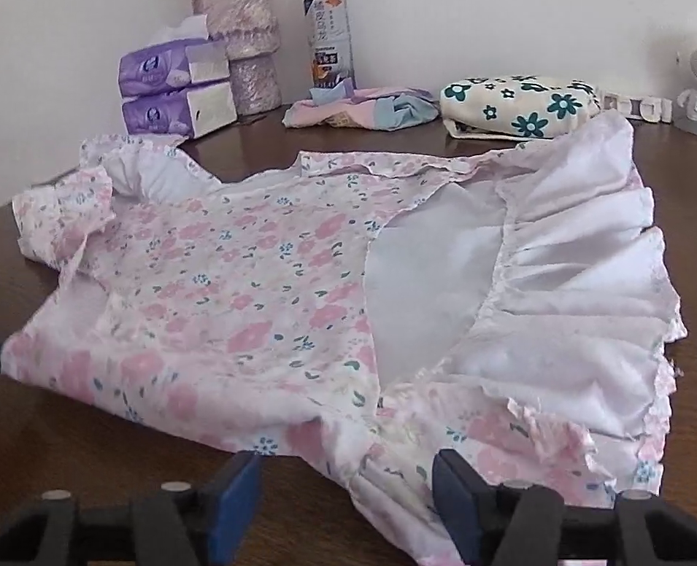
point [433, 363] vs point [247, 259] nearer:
point [433, 363]
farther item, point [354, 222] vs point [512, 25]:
point [512, 25]
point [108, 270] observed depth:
357mm
